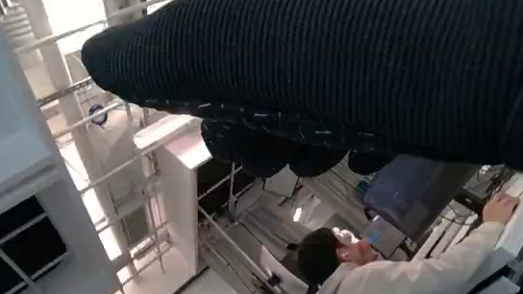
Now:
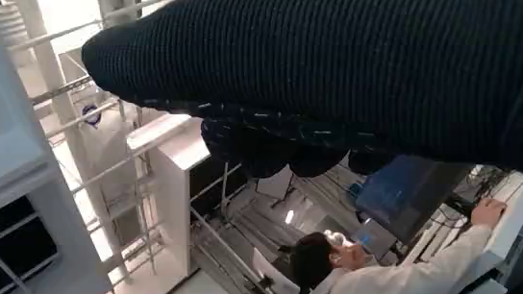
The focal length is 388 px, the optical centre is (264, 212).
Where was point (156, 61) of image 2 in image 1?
on the gripper
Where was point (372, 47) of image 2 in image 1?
on the gripper
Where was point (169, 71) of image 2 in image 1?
on the gripper
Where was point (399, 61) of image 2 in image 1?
on the gripper
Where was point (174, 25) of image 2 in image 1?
on the gripper
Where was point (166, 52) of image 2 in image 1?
on the gripper
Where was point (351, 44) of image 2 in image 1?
on the gripper
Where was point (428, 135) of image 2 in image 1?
on the gripper
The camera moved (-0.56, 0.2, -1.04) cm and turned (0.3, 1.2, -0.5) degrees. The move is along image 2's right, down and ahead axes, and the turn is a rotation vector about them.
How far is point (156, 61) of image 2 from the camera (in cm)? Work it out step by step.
In image 1: it moves with the camera, so can't triangulate
Estimated depth ≈ 7.7 cm
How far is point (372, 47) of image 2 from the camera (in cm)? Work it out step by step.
In image 1: it moves with the camera, so can't triangulate
Estimated depth ≈ 5.9 cm
